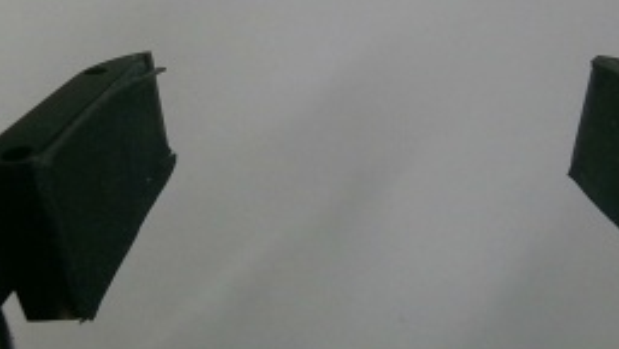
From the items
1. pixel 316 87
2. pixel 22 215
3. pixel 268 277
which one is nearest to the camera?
pixel 22 215

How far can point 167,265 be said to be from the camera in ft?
0.567

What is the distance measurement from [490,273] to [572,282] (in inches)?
1.23

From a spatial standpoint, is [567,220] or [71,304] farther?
[567,220]

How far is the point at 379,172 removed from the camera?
192 mm

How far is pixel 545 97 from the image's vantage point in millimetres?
212

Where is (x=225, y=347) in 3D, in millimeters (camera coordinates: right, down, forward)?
(-25, 53, 166)

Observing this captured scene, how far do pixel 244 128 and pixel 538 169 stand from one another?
0.114 metres

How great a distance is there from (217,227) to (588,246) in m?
0.136

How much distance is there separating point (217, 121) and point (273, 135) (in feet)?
0.068

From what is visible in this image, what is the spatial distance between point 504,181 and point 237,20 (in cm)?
12.3

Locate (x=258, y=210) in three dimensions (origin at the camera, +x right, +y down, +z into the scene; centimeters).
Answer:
(-1.7, 1.2, 18.2)

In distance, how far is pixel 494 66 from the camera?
21.4cm

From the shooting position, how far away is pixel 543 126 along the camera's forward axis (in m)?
0.207

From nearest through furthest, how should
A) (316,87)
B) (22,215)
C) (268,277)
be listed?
(22,215), (268,277), (316,87)

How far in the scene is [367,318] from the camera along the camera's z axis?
0.174 metres

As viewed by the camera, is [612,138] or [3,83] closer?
[612,138]

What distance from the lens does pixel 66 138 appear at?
2.86 inches

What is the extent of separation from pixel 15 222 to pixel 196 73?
134 millimetres

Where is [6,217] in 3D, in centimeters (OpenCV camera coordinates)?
(-4.0, 0.6, 7.1)

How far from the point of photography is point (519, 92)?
211 mm

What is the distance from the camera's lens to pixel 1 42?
193 mm
